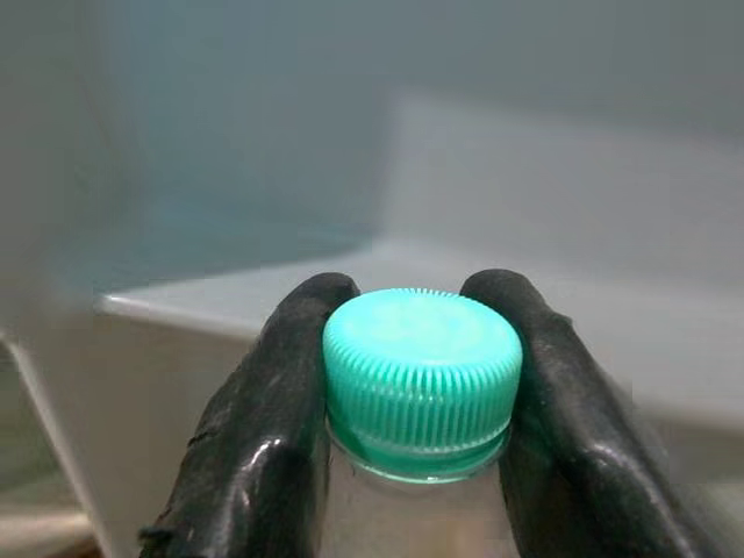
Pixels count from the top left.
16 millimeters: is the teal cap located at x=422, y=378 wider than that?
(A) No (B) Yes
B
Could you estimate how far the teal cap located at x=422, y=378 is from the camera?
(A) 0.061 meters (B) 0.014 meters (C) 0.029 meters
A
